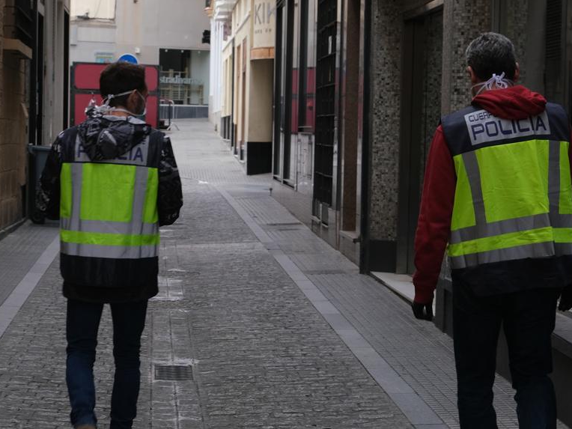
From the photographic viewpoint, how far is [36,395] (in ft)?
23.4

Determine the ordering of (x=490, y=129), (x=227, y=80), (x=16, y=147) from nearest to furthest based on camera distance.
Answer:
(x=490, y=129), (x=16, y=147), (x=227, y=80)

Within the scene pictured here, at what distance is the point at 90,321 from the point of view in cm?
563

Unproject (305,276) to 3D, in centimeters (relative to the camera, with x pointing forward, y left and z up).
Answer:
(1283, -19, -61)

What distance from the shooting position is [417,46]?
12.9 metres

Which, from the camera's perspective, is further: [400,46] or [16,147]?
[16,147]

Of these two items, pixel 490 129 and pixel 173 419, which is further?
pixel 173 419

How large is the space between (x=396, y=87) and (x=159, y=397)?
6.40 meters

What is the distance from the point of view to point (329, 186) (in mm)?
16057

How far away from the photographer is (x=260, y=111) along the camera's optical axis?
34.4m

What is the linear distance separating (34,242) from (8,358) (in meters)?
7.76

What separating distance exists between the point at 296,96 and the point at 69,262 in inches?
637

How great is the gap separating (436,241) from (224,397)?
8.55 feet

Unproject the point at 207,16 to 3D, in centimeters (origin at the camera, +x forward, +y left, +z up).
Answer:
(6115, 367, 929)

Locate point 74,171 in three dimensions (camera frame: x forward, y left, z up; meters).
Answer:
(5.58, 0.91, 0.18)

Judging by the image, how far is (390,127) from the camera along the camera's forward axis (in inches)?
513

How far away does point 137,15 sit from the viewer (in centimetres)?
6274

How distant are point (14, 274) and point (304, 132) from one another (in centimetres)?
817

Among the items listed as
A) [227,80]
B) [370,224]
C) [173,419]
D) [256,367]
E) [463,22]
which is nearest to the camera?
[173,419]

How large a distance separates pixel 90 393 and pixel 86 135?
3.66 feet

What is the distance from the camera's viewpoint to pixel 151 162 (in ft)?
18.5

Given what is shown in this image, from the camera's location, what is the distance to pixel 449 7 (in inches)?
389

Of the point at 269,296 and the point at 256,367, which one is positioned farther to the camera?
the point at 269,296
